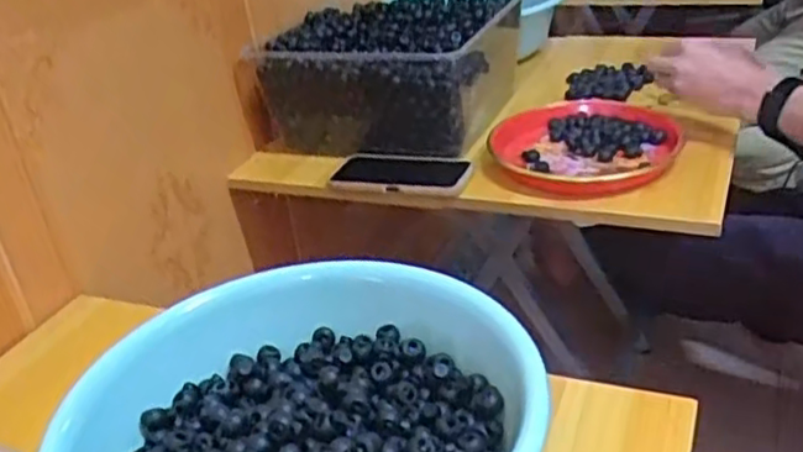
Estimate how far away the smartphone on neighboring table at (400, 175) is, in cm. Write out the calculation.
Edge pixels: (336, 171), (468, 179)
Physical size ≈ 16.2 cm
Size in the image = √((468 − 336)² + (179 − 171)²) = 132 px
Focal length ≈ 800 px
Depth = focal length × physical size / size in the image = 800 × 16.2 / 132 = 98.2 cm
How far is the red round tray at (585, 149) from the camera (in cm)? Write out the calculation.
Edge pixels: (487, 146), (682, 146)
Physical size ≈ 23.8 cm
Size in the image = 682 − 487 = 195 px
Depth = focal length × physical size / size in the image = 800 × 23.8 / 195 = 97.6 cm
